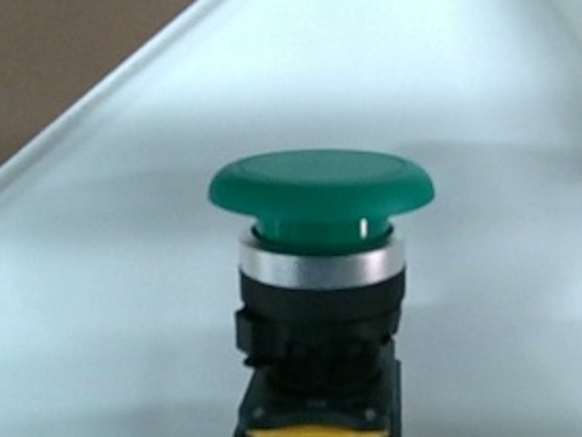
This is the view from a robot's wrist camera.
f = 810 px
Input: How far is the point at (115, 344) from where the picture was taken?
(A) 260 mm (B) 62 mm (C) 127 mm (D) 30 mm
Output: (A) 260 mm
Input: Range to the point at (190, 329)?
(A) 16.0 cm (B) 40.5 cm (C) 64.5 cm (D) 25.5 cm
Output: (D) 25.5 cm
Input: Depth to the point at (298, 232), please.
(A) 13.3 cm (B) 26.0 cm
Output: (A) 13.3 cm
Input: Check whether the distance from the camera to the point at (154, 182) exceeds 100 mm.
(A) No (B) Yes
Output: (B) Yes
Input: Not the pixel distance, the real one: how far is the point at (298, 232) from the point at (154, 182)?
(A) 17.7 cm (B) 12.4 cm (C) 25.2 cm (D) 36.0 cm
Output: (B) 12.4 cm
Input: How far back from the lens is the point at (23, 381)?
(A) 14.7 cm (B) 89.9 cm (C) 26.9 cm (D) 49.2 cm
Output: (C) 26.9 cm
